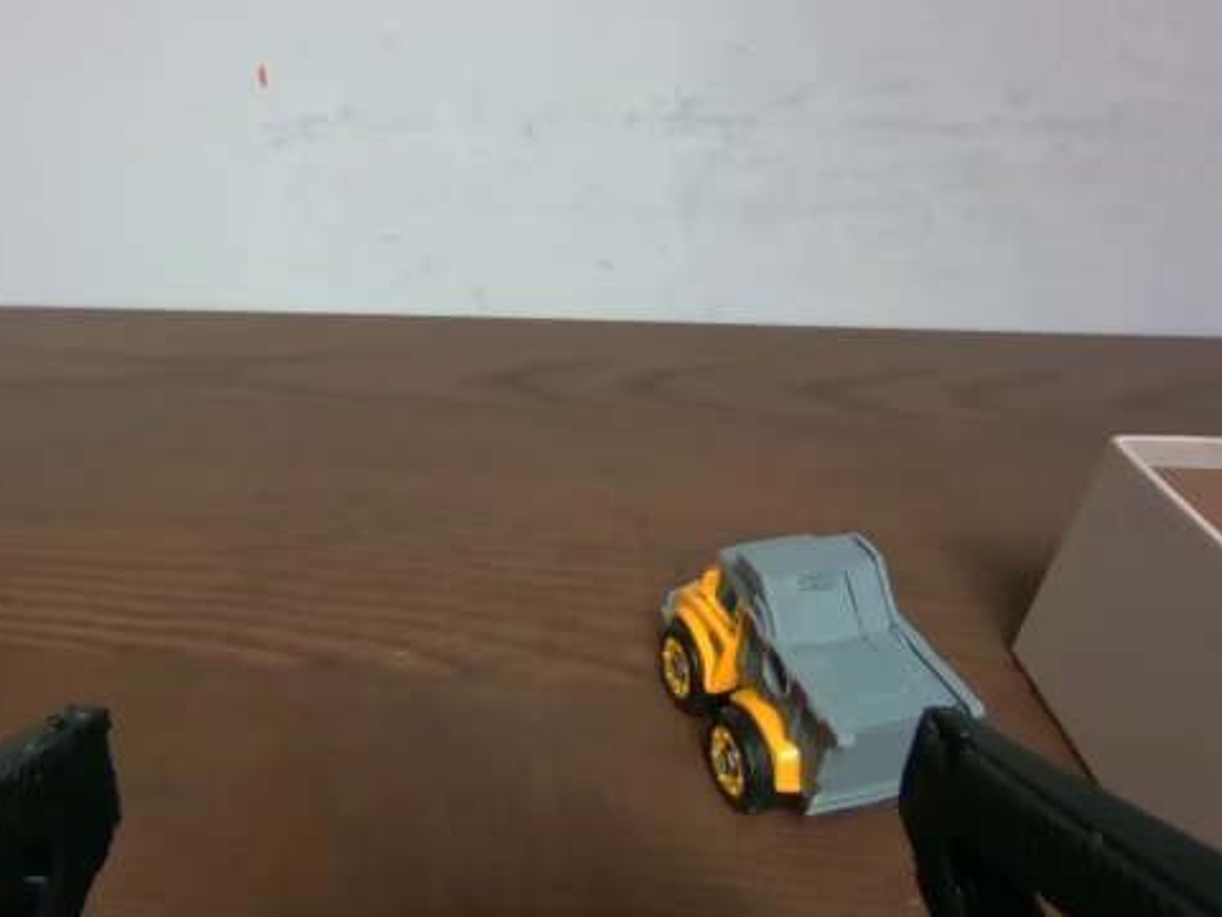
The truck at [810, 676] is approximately 3 inches in width.
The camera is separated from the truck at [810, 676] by 10 inches.
